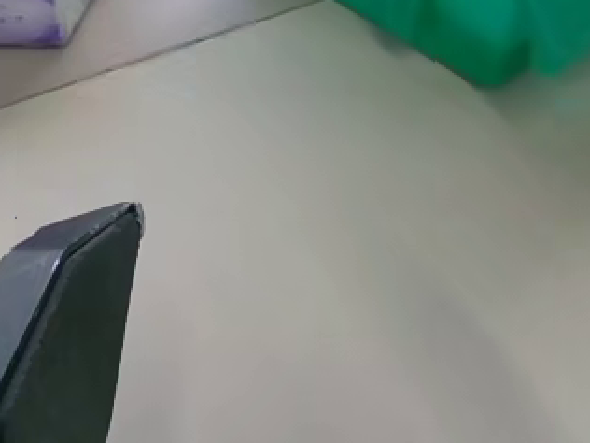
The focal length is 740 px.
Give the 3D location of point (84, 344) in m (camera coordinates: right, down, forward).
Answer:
(-0.023, 0.013, 0.081)

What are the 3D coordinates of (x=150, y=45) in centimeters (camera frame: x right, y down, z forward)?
(-5.1, -6.2, 26.0)

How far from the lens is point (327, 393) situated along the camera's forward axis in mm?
165

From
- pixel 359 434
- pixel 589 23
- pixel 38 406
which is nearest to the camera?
pixel 38 406

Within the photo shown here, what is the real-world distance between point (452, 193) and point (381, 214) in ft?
0.07

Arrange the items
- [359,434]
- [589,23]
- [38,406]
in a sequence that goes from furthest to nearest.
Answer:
[589,23] > [359,434] > [38,406]

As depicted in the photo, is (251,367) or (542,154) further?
(542,154)

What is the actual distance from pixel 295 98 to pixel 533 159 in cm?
7.8

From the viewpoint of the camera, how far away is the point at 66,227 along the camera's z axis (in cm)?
9.0

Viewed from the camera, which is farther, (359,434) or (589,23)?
(589,23)

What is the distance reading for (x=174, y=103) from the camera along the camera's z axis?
0.781 feet

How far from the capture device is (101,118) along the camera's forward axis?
0.23m

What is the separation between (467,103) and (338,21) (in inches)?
2.55

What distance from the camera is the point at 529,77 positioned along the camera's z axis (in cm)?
24.6

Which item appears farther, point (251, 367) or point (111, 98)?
point (111, 98)

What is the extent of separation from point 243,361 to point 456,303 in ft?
0.18

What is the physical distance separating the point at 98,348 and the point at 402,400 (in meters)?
0.09

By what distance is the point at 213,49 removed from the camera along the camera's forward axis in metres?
0.26

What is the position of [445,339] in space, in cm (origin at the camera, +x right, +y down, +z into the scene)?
(3.6, 2.8, 17.4)

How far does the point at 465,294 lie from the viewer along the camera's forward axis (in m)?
0.18

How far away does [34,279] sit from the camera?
75 millimetres

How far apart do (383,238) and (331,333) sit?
1.33 inches

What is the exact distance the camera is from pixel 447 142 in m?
0.22
